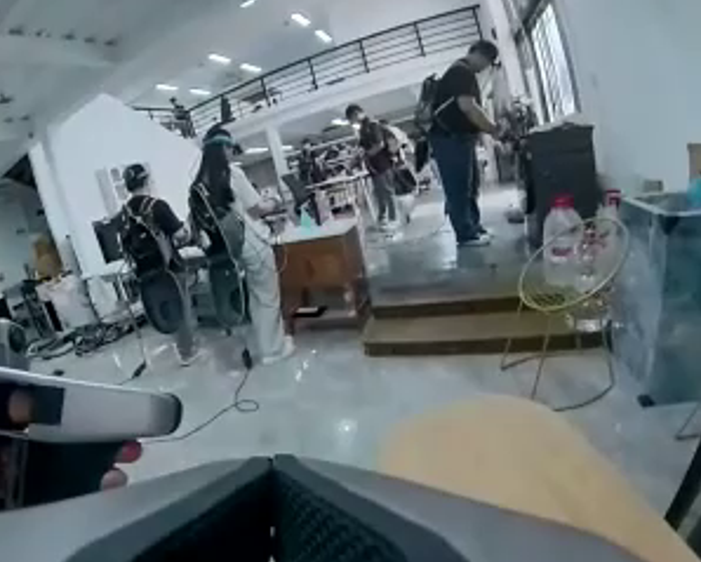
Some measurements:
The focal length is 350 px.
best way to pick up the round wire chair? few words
Grip the rim and lift gently

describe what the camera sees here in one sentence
A bright indoor workspace with a glossy floor, where several people wearing backpacks stand at tables and workstations, with a couple of wooden steps and a round wire chair on the right.

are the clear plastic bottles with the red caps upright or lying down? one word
Upright

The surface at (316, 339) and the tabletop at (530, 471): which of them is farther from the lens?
surface at (316, 339)

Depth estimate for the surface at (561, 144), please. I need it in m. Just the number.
2.38

